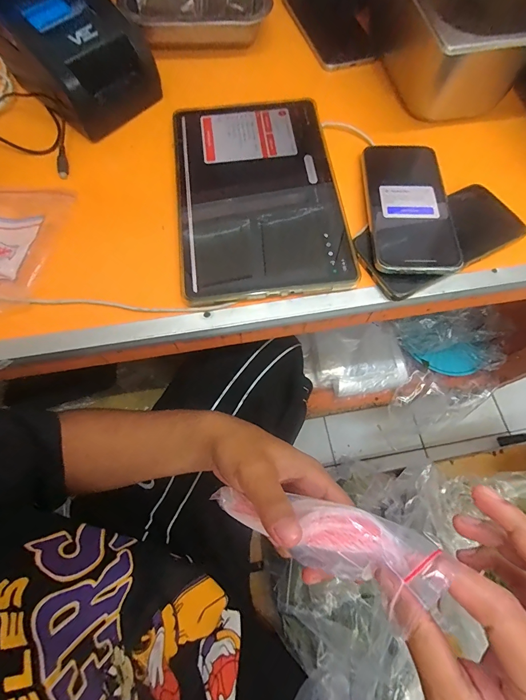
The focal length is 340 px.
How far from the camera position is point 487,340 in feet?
2.817

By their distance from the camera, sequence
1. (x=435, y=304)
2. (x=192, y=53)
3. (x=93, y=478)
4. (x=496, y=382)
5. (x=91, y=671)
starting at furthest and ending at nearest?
(x=496, y=382) > (x=192, y=53) > (x=435, y=304) > (x=93, y=478) > (x=91, y=671)

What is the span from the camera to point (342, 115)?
443 millimetres

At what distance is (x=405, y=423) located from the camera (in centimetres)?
103.1

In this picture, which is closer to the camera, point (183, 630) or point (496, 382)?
point (183, 630)

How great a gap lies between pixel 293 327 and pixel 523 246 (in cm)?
27.5

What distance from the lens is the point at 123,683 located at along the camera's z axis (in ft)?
0.828

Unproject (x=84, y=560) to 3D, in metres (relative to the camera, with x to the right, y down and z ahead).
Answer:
(-0.137, 0.162, 0.259)

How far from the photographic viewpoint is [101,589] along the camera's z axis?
26.1 centimetres

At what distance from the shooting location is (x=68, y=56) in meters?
0.344

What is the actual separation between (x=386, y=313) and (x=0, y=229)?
1.305 ft

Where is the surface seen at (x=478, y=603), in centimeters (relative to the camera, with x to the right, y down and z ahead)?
(9.9, 11.6, 15.5)

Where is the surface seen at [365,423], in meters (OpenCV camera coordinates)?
(0.325, 0.235, 1.068)

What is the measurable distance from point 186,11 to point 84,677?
2.141 feet

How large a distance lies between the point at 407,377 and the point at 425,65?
653 mm

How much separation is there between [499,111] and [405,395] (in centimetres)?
62.9

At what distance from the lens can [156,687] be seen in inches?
11.20

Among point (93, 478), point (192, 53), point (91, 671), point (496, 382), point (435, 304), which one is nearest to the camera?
point (91, 671)

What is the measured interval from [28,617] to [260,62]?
60.4cm

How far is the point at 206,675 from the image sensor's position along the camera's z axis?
1.146ft

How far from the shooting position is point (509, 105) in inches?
15.71

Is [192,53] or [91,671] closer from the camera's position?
[91,671]
